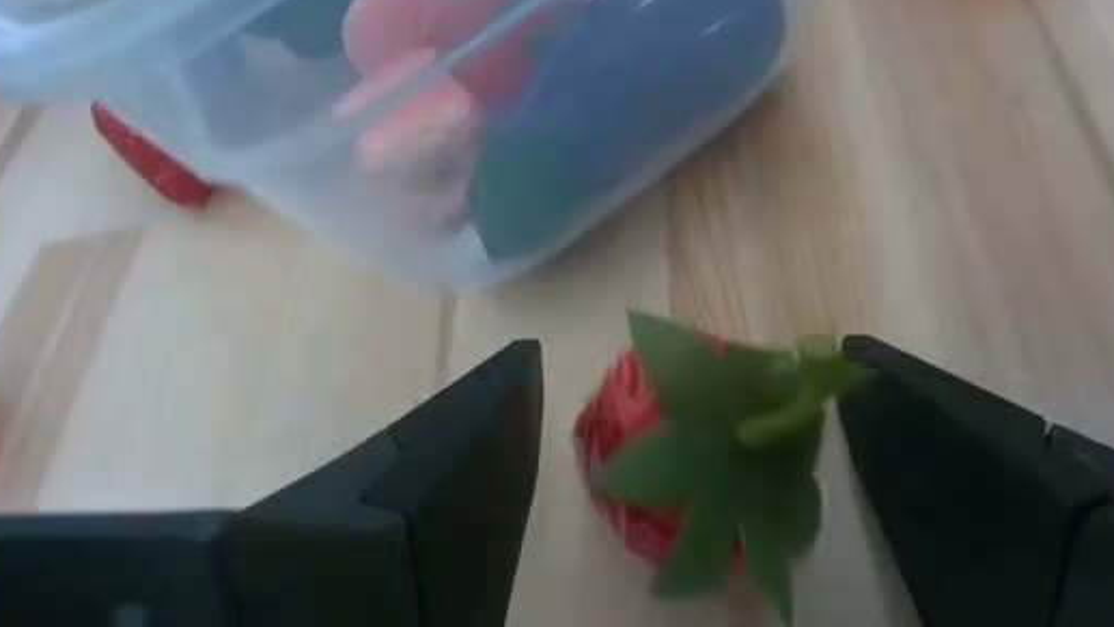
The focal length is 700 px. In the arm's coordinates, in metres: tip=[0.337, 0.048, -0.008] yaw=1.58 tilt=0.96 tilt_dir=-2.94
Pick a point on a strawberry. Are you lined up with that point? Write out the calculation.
Strawberry: at (703, 444)
Spot straight below the gripper: (695, 363)
Offset right in the picture ~ 0.003 m
Offset up in the picture ~ -0.017 m
Picture right, in the arm's axes = (cos(yaw), sin(yaw)) = (cos(1.58), sin(1.58)) = (-0.009, 1.000)
Picture up, in the arm's axes = (-sin(yaw), cos(yaw)) = (-1.000, -0.009)
Move = offset right * picture right + offset up * picture up = 0.003 * (-0.009, 1.000) + (-0.017) * (-1.000, -0.009) = (0.017, 0.003) m
New position = tip + move = (0.337, 0.048) + (0.017, 0.003) = (0.354, 0.051) m
Distance to move = sqrt(0.017**2 + 0.003**2) = 0.017 m
Lined up (within 0.02 m)? 0.017 < 0.02, so yes
